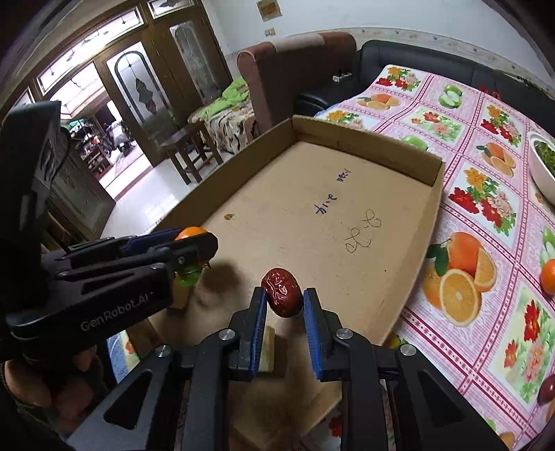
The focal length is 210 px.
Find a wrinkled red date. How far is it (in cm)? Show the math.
Pixel: (282, 288)
Endpoints: (272, 268), (293, 316)
Span in the image = √((293 - 272)² + (316 - 268)²) = 52 px
True span ≈ 3.2 cm
Distance from the camera = focal length · true span / span in the image = 210 · 3.2 / 52 = 12.9 cm
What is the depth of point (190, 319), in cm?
16.0
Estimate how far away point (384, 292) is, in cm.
14.1
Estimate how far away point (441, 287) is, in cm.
13.2
